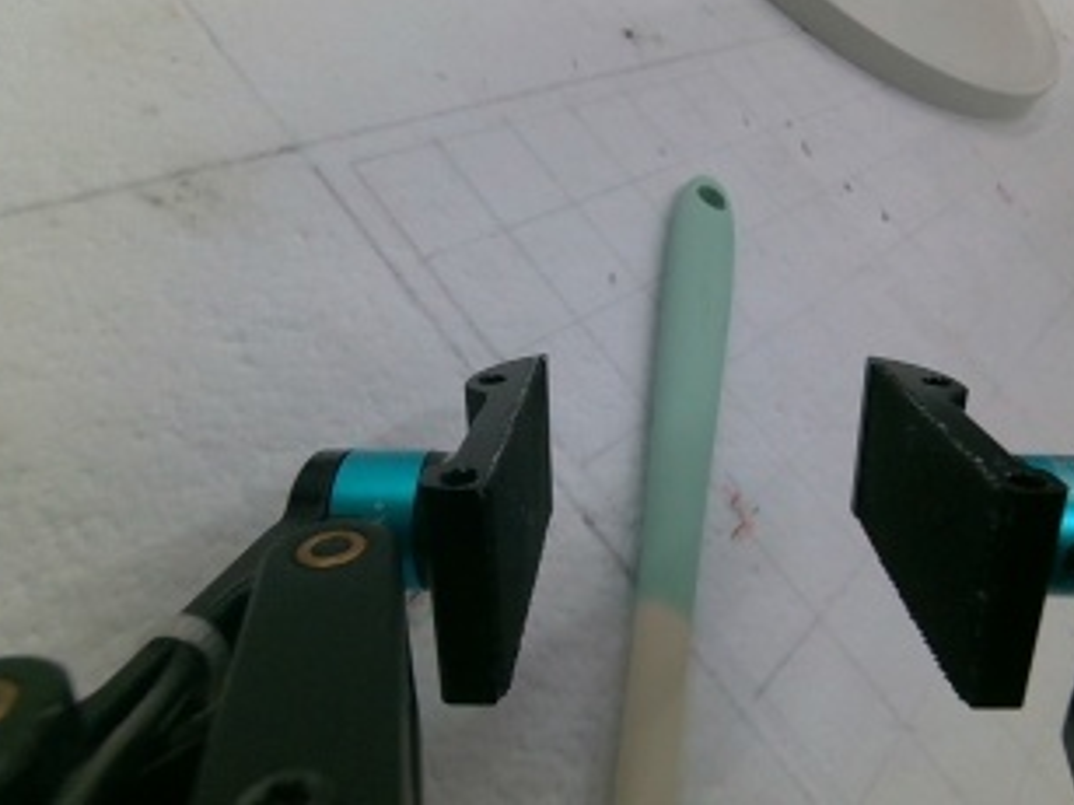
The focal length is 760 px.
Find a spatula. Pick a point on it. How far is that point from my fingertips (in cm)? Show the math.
Where the fingertips would meet: at (698, 433), depth ≈ 11.4 cm
Spatula: at (687, 421), depth ≈ 14.4 cm
Forward = object depth - fingertip depth = 14.4 - 11.4 = 3.0 cm
Right of the fingertips ≈ 0.1 cm
Down from the fingertips ≈ 0.0 cm
Total distance = sqrt(forward^2 + right^2 + down^2) = sqrt(3.0^2 + 0.1^2 + 0.0^2) = 3.0 cm
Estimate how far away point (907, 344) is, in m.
0.195
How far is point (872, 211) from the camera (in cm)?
21.9
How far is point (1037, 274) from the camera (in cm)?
24.9
